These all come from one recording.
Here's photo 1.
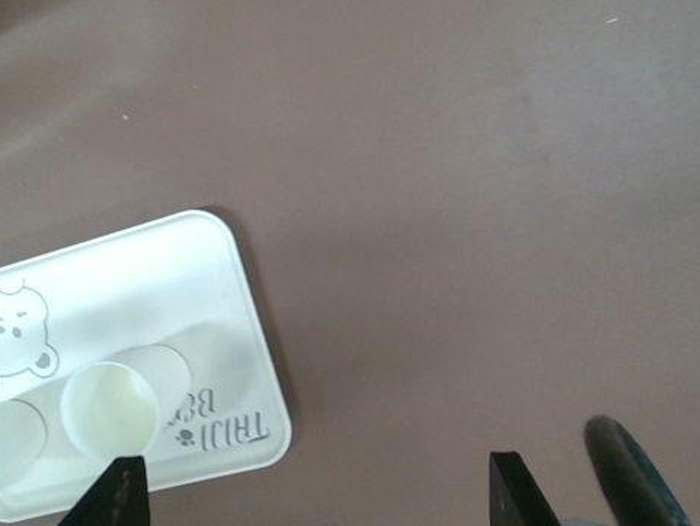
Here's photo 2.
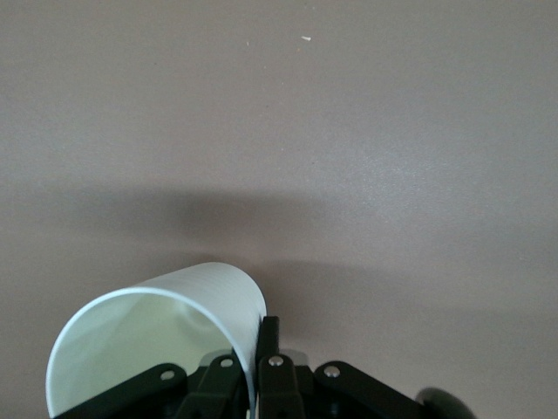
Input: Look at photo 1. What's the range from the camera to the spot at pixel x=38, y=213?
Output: About 498 millimeters
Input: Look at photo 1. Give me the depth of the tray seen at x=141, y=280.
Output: About 490 millimeters
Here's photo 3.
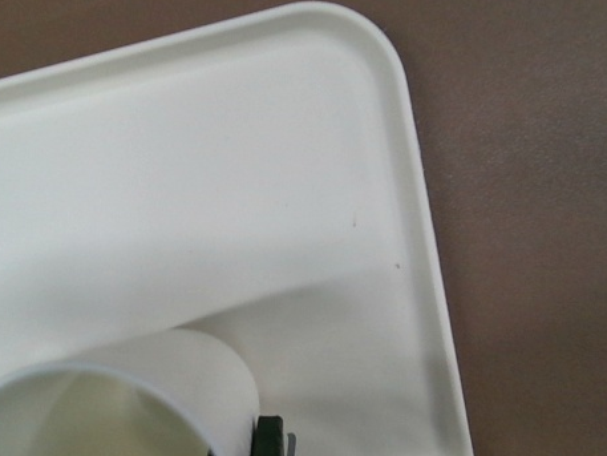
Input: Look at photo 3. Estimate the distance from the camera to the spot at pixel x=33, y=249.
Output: About 197 millimeters
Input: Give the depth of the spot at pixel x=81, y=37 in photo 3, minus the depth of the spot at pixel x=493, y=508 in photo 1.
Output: 54 millimeters
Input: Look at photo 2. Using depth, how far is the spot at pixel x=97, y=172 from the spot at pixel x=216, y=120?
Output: About 93 millimeters
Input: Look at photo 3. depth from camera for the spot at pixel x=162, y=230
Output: About 192 millimeters
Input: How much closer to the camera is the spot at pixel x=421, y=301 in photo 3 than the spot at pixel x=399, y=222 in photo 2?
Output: 42 millimeters
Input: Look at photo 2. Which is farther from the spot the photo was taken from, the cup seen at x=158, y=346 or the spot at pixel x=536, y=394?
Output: The spot at pixel x=536, y=394
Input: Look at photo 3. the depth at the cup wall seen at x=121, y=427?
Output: About 184 millimeters
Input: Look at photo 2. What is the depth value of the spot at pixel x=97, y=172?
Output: About 236 millimeters
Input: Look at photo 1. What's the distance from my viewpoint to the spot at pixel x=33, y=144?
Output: About 490 millimeters
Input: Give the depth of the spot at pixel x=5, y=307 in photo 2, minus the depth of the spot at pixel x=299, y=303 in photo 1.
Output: -233 millimeters
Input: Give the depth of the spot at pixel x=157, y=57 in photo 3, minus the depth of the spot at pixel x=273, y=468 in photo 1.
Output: -312 millimeters
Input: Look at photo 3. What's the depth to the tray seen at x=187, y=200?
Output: About 191 millimeters
